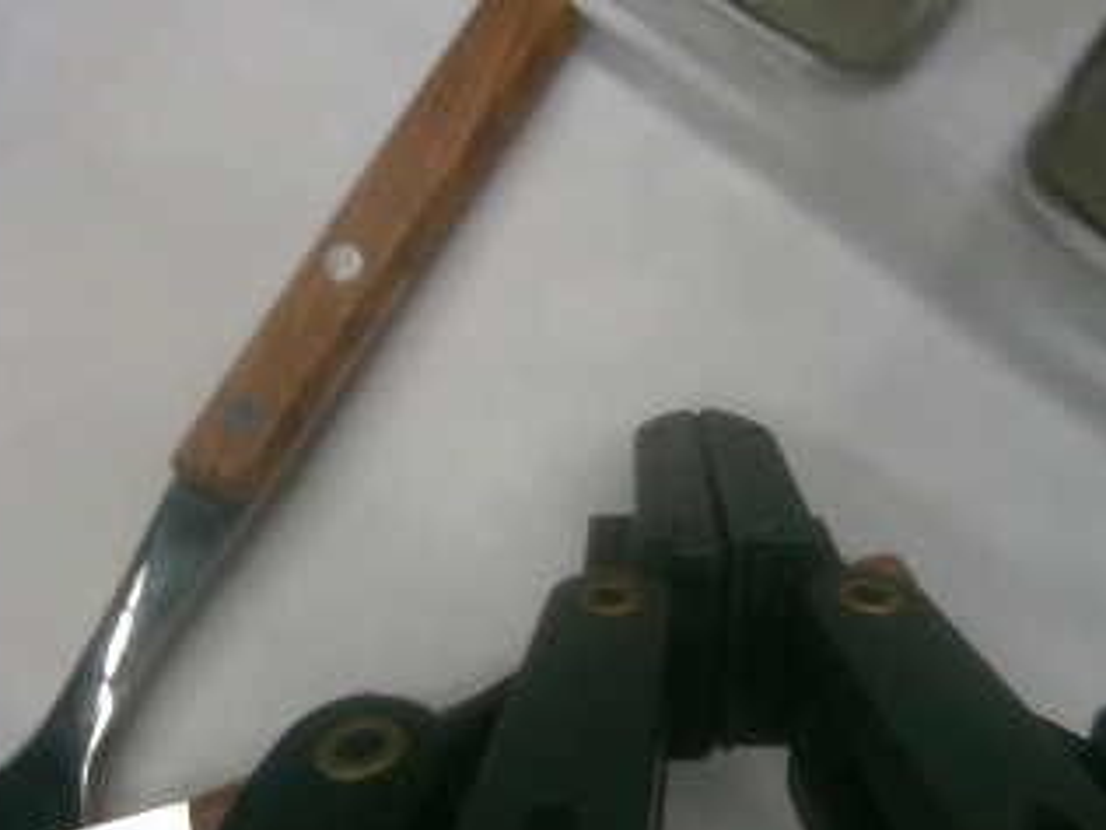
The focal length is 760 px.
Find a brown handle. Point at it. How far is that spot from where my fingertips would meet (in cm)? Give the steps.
Where the fingertips would meet: at (688, 464), depth ≈ 11.2 cm
Brown handle: at (400, 211), depth ≈ 11.7 cm
Forward = object depth − fingertip depth = 11.7 − 11.2 = 0.5 cm
Right of the fingertips ≈ -4.4 cm
Down from the fingertips ≈ -3.9 cm
Straight-line distance = √(forward² + right² + down²) = √(0.5² + (-4.4)² + (-3.9)²) = 5.9 cm
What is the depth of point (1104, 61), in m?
0.13
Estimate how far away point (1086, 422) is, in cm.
11.4
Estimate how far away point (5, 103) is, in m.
0.14
